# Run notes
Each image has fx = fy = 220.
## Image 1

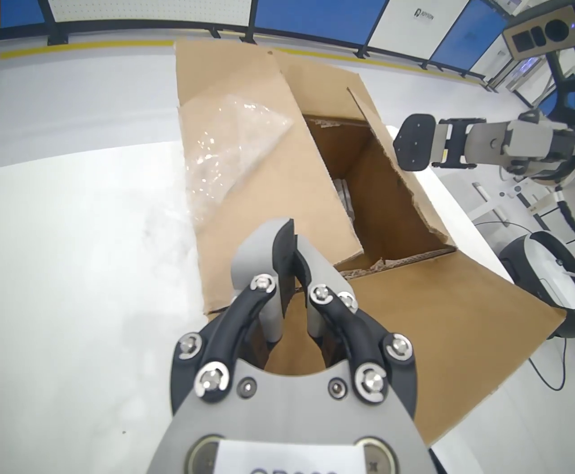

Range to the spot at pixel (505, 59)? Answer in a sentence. The distance from the camera to the spot at pixel (505, 59) is 3738mm.
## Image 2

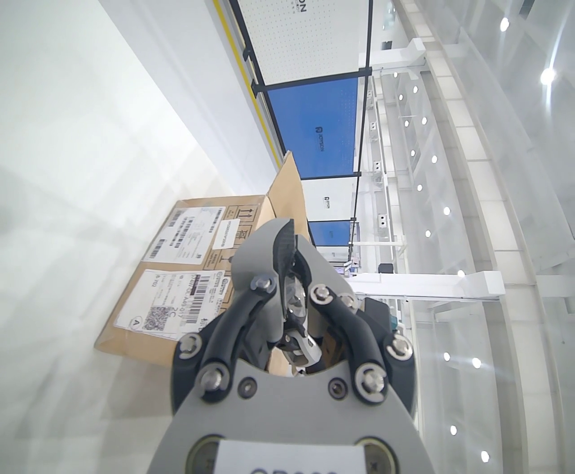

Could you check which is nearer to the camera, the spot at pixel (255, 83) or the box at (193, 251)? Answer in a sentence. Of the spot at pixel (255, 83) and the box at (193, 251), the lower depth value goes to the box at (193, 251).
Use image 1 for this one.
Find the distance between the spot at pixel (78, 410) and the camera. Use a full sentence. The camera's distance to the spot at pixel (78, 410) comes out to 216mm.
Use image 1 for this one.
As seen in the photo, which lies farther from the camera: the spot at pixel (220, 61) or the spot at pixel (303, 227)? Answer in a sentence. From the camera's viewpoint, the farther of the spot at pixel (220, 61) and the spot at pixel (303, 227) is the spot at pixel (220, 61).
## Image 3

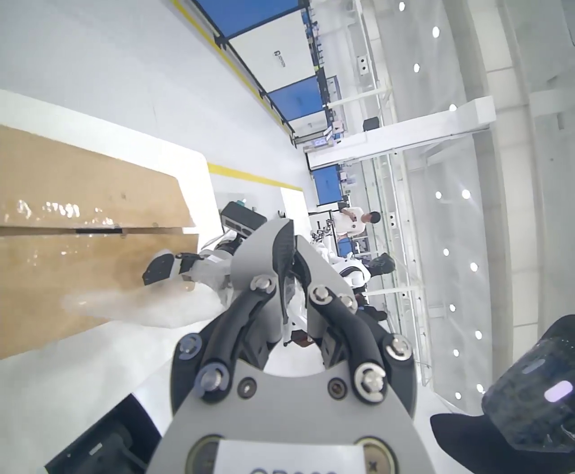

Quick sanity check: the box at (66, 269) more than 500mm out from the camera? No
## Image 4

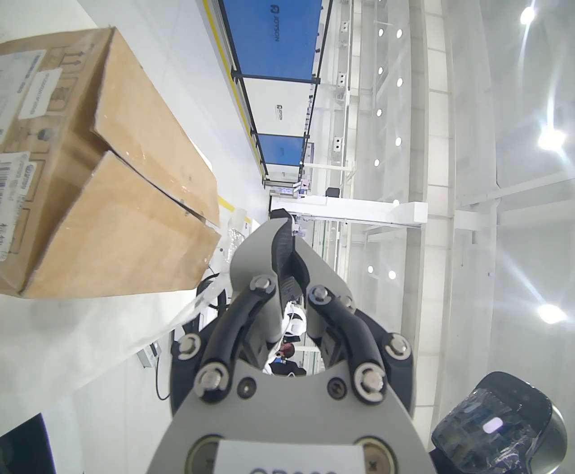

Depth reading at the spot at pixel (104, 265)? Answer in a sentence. The z-distance from the camera to the spot at pixel (104, 265) is 188mm.
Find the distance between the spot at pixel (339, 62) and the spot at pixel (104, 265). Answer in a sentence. From the spot at pixel (339, 62) to the spot at pixel (104, 265) it is 7725mm.
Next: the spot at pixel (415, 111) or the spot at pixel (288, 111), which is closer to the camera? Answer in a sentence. Of the spot at pixel (415, 111) and the spot at pixel (288, 111), the one in front from the camera's view is the spot at pixel (288, 111).
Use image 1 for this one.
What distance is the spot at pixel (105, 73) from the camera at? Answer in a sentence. The distance from the camera to the spot at pixel (105, 73) is 1235mm.
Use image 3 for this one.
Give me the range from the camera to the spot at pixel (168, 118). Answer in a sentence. From the lens, the spot at pixel (168, 118) is about 1519mm away.
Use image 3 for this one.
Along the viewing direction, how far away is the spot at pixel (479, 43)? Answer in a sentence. Looking through the camera, the spot at pixel (479, 43) is about 3508mm away.
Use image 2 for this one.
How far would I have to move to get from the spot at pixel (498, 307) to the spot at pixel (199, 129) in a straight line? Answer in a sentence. From the spot at pixel (498, 307) to the spot at pixel (199, 129) it is 5464mm.
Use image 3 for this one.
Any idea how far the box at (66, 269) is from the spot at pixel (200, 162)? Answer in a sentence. The distance separating the box at (66, 269) and the spot at pixel (200, 162) is roughly 656mm.
